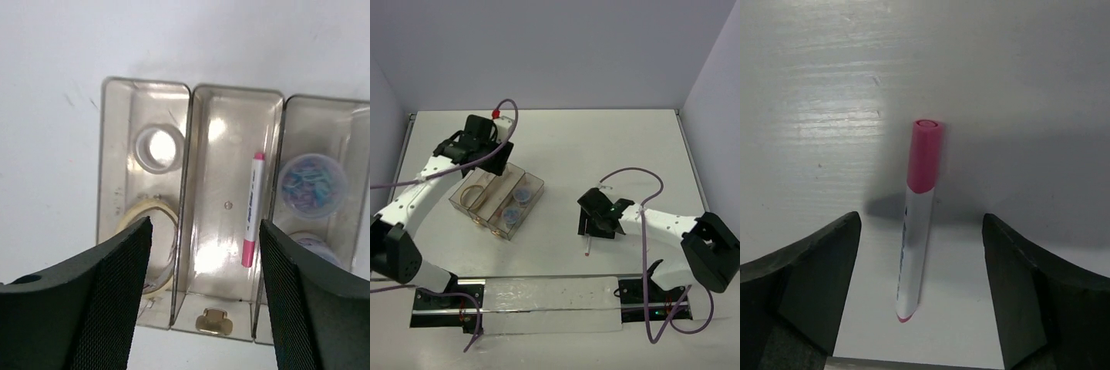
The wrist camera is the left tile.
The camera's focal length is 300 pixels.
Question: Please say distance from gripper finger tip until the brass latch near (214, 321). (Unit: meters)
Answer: Distance is 0.194 meters.

